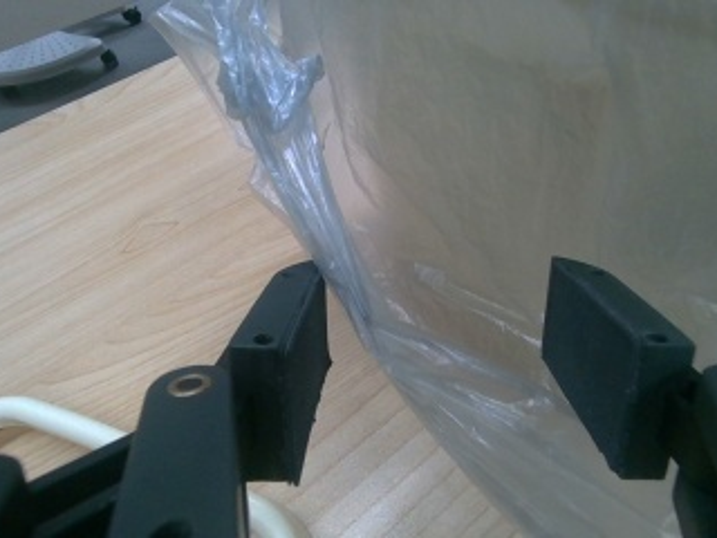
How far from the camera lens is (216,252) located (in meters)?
0.25

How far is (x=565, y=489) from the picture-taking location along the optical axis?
5.79 inches

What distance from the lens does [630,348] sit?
0.224ft

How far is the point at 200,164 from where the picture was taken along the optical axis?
0.982ft

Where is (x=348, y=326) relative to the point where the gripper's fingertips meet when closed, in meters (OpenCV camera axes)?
(-0.021, 0.017, 0.098)

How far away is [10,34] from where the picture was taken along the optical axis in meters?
1.18

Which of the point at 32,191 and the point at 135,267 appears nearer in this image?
the point at 135,267

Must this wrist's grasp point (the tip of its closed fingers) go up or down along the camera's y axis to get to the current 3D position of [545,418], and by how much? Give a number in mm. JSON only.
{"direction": "down", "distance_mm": 42}

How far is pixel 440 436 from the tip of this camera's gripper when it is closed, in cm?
8.0

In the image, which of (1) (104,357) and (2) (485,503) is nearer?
(2) (485,503)

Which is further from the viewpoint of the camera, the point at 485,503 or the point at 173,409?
the point at 485,503

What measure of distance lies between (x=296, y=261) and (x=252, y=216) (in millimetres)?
44

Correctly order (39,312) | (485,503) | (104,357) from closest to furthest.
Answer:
(485,503)
(104,357)
(39,312)

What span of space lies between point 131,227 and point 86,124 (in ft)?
0.42

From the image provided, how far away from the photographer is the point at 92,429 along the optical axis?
0.18 m

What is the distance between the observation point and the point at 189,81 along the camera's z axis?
36.8 cm

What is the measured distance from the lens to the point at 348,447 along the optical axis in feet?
0.58

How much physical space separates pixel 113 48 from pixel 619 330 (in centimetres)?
212.1

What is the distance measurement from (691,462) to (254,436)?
6.2 cm

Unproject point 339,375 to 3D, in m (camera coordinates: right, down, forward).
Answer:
(-0.007, 0.042, 0.195)

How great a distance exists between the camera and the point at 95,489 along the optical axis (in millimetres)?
65

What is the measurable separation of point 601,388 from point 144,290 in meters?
0.22

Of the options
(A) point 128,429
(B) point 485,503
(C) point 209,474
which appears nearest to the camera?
(C) point 209,474

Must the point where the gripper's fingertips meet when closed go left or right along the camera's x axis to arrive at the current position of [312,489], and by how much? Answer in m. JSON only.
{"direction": "left", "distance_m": 0.032}

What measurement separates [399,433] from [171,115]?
27.4cm

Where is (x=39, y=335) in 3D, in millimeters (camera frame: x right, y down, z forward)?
(-148, 31, 234)

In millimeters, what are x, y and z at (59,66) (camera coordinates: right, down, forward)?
(-964, -657, 1626)
